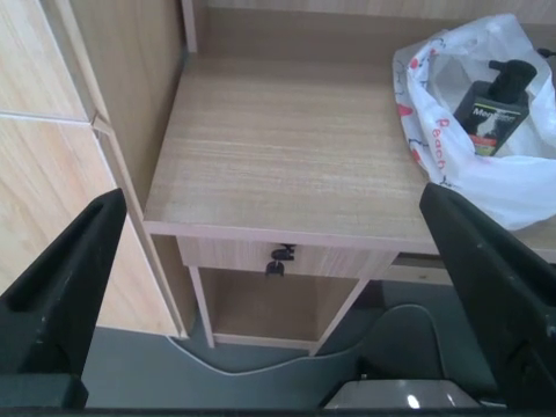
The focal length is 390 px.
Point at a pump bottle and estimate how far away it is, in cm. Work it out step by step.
Position in the image: (497, 104)
Opposite edges: (473, 83), (520, 122)
Apparent span = √((520 - 473)² + (122 - 83)²) = 61 px
Actual span ≈ 6.8 cm
Distance = focal length × actual span / apparent span = 390 × 6.8 / 61 = 43.5 cm
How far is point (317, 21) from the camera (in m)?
0.68
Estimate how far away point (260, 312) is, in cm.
98.4
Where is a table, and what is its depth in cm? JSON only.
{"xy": [270, 151], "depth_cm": 50.3}
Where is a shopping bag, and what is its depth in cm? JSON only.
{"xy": [492, 174], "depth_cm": 39.4}
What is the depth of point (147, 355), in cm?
104.3
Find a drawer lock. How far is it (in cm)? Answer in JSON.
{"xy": [276, 260], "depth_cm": 48.5}
